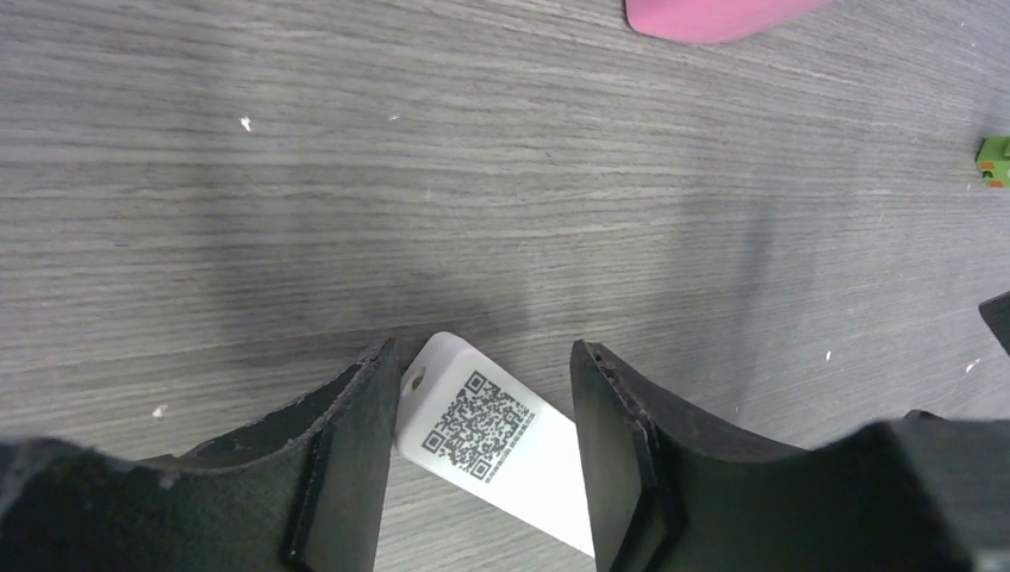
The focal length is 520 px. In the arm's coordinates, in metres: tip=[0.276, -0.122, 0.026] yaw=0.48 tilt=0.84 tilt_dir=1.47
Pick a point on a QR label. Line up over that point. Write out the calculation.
QR label: pixel (481, 426)
Where the gripper would land: (465, 335)
Error right in the picture ≈ -0.006 m (as if seen from straight overhead; perspective puts the point's pixel right of the landing spot)
Error up in the picture ≈ -0.020 m
Picture right, in the arm's axes = (cos(yaw), sin(yaw)) = (cos(0.48), sin(0.48)) = (0.887, 0.462)
Picture up, in the arm's axes = (-sin(yaw), cos(yaw)) = (-0.462, 0.887)
Move = error right × picture right + error up × picture up = -0.006 × (0.887, 0.462) + (-0.020) × (-0.462, 0.887) = (0.004, -0.021) m
Goal = tip + move = (0.276, -0.122) + (0.004, -0.021) = (0.280, -0.143) m
Length of the move = √(0.004² + (-0.021)²) = 0.021 m
Already lined up (within 0.02 m)? 0.021 ≥ 0.02, so no
